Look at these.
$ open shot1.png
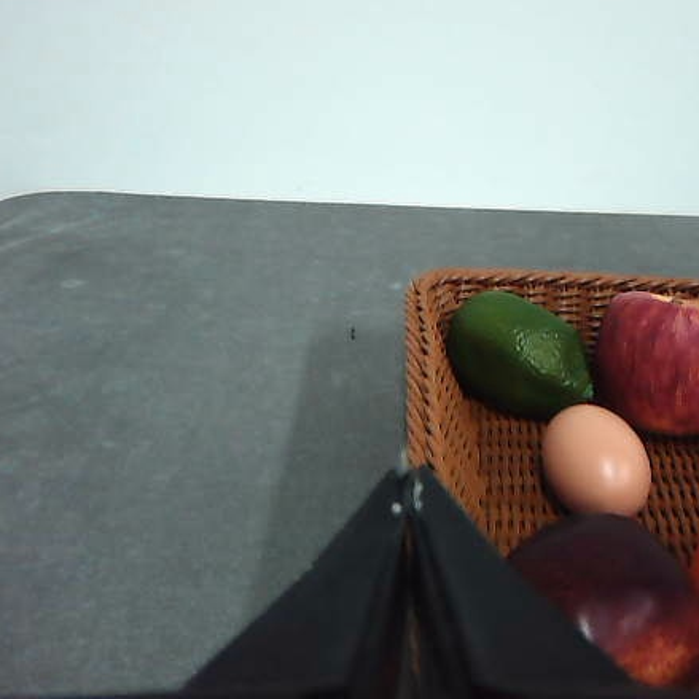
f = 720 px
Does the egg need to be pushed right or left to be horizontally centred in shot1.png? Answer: left
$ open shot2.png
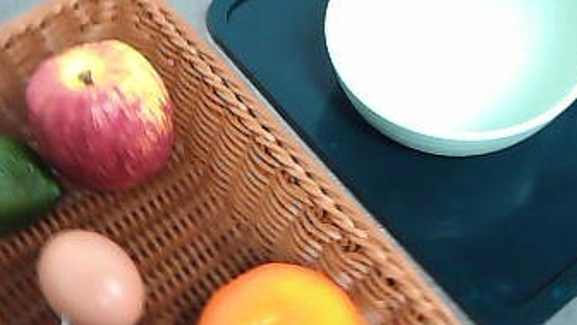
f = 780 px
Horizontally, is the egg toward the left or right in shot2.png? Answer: left
